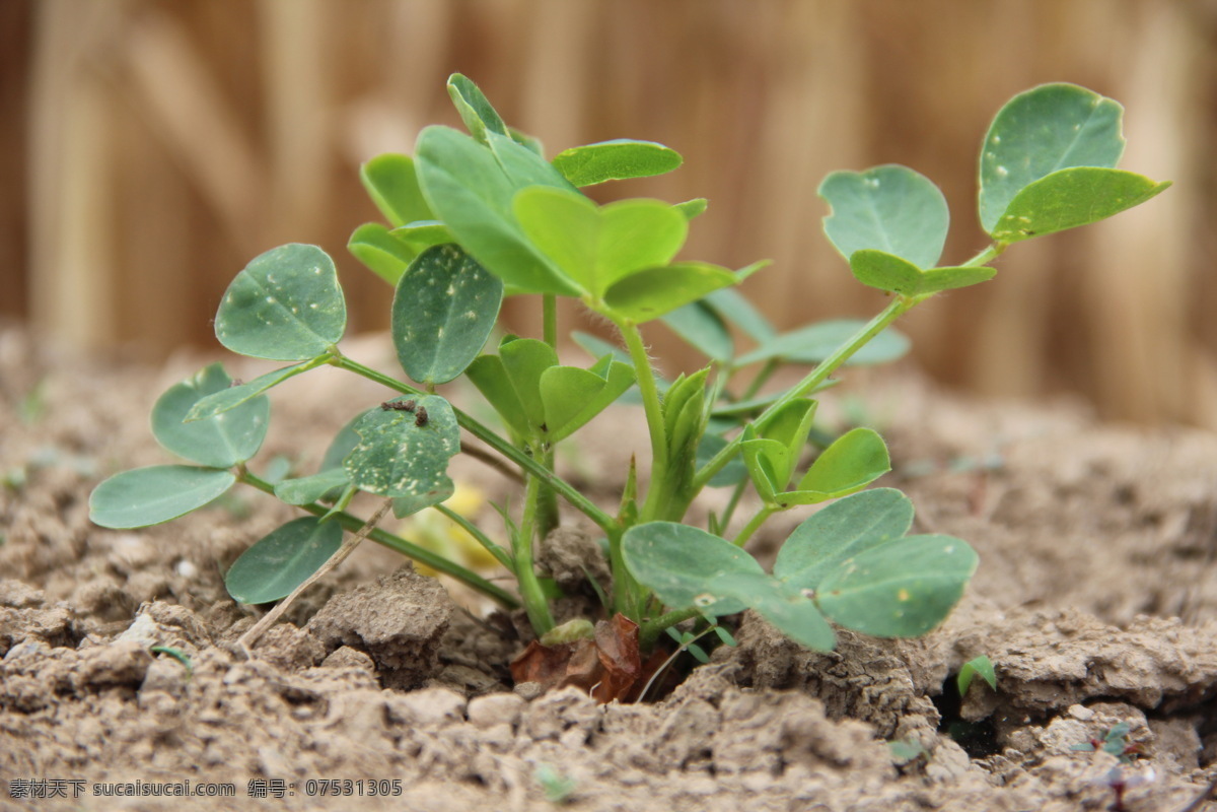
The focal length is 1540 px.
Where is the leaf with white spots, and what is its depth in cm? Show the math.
Position in the image: (899, 586)
Endpoints: (820, 608), (976, 562)
Span in pixels = √((976 − 820)² + (608 − 562)²) = 163 px
Physical span ≈ 2.2 cm
Distance from the camera = focal length × physical span / span in pixels = 1540 × 2.2 / 163 = 20.8 cm
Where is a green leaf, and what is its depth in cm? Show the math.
Position in the image: (828, 343)
Endpoints: (736, 360), (908, 341)
Span in pixels = √((908 − 736)² + (360 − 341)²) = 173 px
Physical span ≈ 3.3 cm
Distance from the camera = focal length × physical span / span in pixels = 1540 × 3.3 / 173 = 29.4 cm
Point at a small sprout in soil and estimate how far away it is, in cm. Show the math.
Position in the image: (543, 403)
Endpoints: (90, 498), (1163, 184)
Span in pixels = √((1163 − 90)² + (498 − 184)²) = 1118 px
Physical span ≈ 16.8 cm
Distance from the camera = focal length × physical span / span in pixels = 1540 × 16.8 / 1118 = 23.1 cm
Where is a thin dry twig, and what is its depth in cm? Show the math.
Position in the image: (309, 582)
Endpoints: (238, 649), (391, 501)
Span in pixels = √((391 − 238)² + (649 − 501)²) = 213 px
Physical span ≈ 3.2 cm
Distance from the camera = focal length × physical span / span in pixels = 1540 × 3.2 / 213 = 23.1 cm
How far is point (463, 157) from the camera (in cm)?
20.6
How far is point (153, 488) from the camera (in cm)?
24.8
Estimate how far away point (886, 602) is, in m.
0.207
